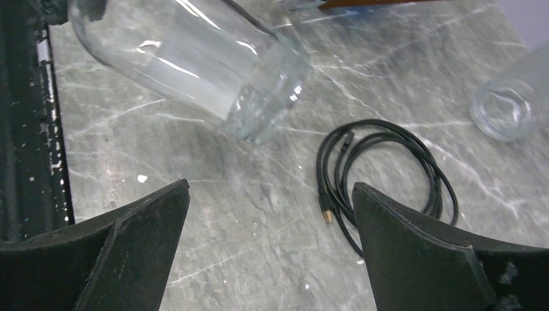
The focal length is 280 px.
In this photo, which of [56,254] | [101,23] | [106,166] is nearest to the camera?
[56,254]

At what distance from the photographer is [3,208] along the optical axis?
283 millimetres

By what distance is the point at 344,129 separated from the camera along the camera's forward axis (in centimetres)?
36.5

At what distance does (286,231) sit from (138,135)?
0.676ft

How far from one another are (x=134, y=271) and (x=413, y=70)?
0.444 metres

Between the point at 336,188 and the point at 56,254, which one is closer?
the point at 56,254

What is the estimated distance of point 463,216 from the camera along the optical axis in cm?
35.5

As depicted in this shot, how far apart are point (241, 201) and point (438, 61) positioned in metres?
0.371

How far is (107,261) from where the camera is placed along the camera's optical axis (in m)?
0.081

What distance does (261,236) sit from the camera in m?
0.312

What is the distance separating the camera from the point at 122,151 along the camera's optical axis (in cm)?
32.1

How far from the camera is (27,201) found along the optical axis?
0.289m

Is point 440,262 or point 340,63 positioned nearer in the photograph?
point 440,262

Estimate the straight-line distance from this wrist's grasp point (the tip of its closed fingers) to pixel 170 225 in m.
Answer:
0.051

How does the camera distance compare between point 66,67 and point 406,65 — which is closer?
point 66,67

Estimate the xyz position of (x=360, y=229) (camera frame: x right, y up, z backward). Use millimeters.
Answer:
(39, -36, -134)

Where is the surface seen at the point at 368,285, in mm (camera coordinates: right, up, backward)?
(99, -146, -311)

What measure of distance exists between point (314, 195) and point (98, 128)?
0.265m

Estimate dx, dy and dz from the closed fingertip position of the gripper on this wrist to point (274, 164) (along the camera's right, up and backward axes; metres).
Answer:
(0.000, 0.007, -0.193)

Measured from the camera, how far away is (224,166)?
1.089 feet

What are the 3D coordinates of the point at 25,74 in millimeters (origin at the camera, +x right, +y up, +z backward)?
(-305, 96, -334)

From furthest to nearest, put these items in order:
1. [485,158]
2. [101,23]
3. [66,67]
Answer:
[485,158] → [66,67] → [101,23]

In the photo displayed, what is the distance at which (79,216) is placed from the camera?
0.293 m

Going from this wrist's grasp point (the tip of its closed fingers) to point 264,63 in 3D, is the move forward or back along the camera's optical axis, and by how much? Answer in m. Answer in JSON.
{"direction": "forward", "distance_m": 0.063}

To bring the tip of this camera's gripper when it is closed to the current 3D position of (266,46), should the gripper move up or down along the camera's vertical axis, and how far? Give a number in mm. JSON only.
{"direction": "up", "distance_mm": 100}

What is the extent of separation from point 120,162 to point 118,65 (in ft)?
0.509

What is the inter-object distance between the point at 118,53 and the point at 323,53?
28.9 centimetres
